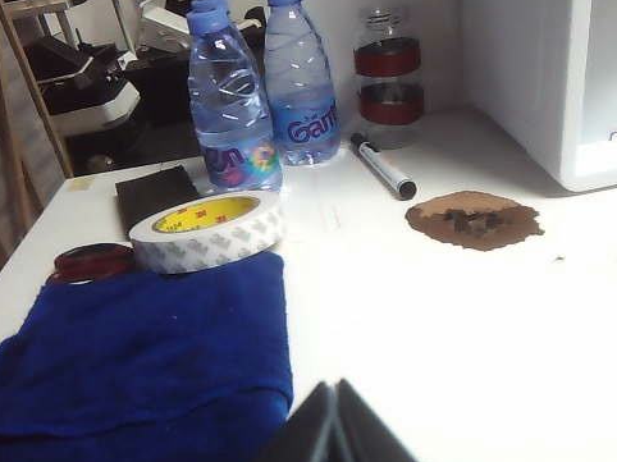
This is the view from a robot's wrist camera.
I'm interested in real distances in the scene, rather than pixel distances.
straight-line distance the point at column 398, row 63 to the point at column 315, row 380	14.2 in
farthest of the point at column 39, row 173 and the point at column 410, row 344	the point at column 39, row 173
sensor-to-point at column 398, row 63 distance	22.6 in
depth diff the point at column 48, row 105 - the point at column 45, row 312	81.2 in
range to the point at column 315, row 380	13.1 in
distance the point at column 76, row 81 to the point at column 39, row 173	25.5 in
